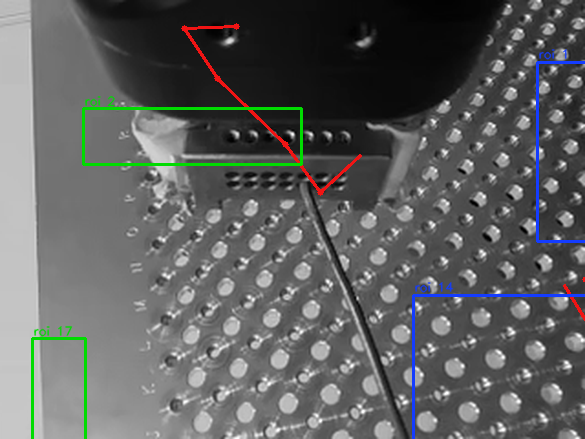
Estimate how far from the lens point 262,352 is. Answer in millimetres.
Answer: about 290 mm
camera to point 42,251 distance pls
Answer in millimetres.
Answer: about 312 mm
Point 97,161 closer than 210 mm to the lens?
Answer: no
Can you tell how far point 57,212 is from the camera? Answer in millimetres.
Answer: about 319 mm
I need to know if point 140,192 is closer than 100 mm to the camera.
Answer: no
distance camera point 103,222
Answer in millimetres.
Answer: about 317 mm
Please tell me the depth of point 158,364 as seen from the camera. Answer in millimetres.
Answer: about 288 mm
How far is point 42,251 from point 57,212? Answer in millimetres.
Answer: about 24 mm
